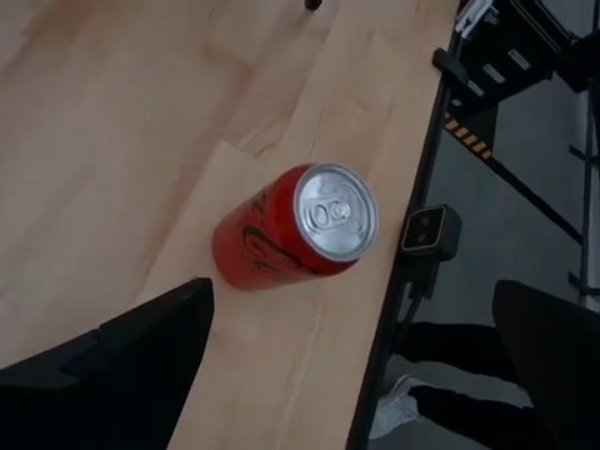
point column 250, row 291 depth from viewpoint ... 12.4 inches
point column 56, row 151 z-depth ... 10.7 inches
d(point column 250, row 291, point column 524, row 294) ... 9.6 inches
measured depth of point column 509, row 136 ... 82.1 inches
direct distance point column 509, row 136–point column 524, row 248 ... 23.7 inches
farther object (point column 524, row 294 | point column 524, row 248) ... point column 524, row 248
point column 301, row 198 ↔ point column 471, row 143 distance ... 75.1 inches
